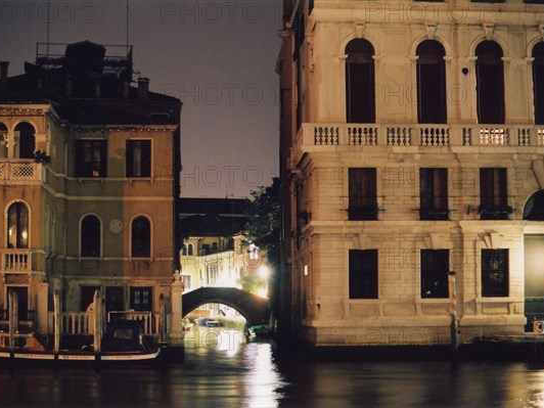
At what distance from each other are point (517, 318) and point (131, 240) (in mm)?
16012

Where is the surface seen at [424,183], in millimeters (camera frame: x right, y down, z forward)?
(5311, -711, 36715)

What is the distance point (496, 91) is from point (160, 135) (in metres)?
14.1

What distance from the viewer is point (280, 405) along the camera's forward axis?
22.6 m

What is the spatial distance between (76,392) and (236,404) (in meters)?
5.04

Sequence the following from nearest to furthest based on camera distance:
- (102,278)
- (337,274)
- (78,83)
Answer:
1. (337,274)
2. (102,278)
3. (78,83)

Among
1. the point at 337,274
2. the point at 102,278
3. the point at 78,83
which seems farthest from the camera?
the point at 78,83

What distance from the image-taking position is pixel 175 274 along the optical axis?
40.2 meters

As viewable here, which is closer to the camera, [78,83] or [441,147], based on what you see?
[441,147]

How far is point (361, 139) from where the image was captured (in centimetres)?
3600

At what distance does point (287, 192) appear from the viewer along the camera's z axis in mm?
50073

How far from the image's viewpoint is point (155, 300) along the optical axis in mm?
43077

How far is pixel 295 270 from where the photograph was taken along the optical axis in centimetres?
4579

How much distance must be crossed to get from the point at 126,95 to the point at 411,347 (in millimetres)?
20590

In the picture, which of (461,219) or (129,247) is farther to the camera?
(129,247)

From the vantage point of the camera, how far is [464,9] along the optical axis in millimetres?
36855

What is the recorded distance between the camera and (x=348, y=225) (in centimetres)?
3590

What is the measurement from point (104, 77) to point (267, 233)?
14.2 metres

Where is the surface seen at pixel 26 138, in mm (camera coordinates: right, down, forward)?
(-9360, -2491, 40059)

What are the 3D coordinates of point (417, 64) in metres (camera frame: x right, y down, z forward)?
(5.10, -4.86, 36.96)

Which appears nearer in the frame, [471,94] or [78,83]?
[471,94]

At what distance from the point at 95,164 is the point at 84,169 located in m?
0.51

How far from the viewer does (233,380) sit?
1154 inches
